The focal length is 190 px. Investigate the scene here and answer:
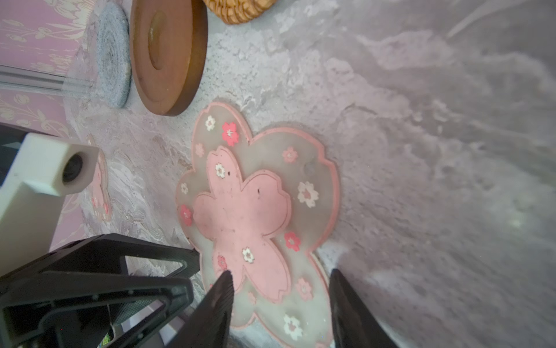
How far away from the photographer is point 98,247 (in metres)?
0.148

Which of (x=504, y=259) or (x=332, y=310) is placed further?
(x=332, y=310)

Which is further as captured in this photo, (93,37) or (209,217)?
(93,37)

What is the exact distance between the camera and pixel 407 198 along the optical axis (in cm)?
7.4

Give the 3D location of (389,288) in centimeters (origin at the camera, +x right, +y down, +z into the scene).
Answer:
(4.5, 4.6, 8.1)

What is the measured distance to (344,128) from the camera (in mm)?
85

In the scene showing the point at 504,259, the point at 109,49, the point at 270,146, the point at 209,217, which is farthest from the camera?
the point at 109,49

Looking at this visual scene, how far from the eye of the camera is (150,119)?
0.663ft

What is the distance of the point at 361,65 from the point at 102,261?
8.30 inches

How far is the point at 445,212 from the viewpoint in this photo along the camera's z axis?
6.7cm

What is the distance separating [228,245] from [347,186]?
0.099m

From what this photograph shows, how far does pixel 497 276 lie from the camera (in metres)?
0.062

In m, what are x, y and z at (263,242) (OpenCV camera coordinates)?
(-0.010, 0.042, 0.121)

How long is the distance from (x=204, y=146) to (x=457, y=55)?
5.69 inches

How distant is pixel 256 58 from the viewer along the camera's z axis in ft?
0.363

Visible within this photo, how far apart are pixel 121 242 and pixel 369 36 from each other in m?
0.204

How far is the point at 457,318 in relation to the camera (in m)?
0.069

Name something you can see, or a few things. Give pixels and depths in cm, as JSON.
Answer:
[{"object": "round grey-blue woven coaster", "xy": [113, 57], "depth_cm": 22.7}]
